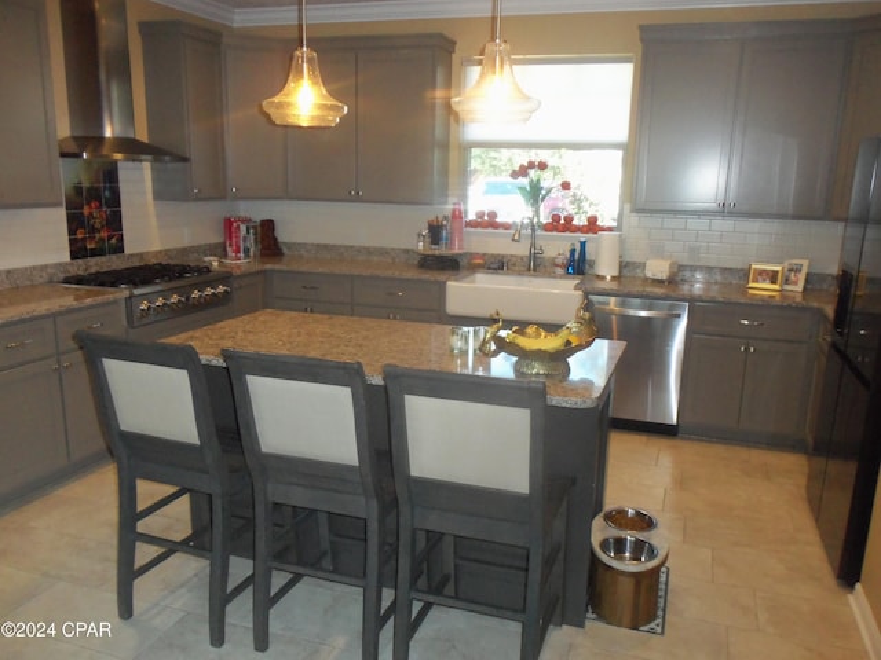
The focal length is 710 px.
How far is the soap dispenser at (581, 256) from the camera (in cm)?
482.8
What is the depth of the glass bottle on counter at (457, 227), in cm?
510.9
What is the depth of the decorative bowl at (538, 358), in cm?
243.4
